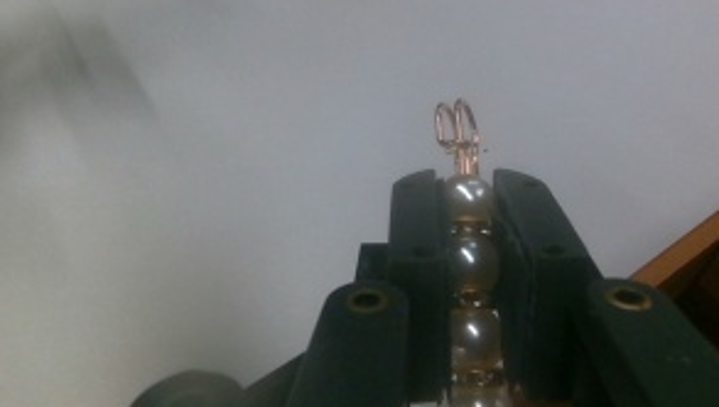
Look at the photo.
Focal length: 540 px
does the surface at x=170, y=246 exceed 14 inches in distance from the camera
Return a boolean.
false
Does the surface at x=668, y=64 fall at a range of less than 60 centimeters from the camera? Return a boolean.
true
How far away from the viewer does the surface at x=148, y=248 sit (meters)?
0.26 meters
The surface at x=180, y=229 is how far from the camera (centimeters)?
26 centimeters
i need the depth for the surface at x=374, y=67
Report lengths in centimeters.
29 centimeters
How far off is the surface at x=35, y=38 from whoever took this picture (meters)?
0.38 meters
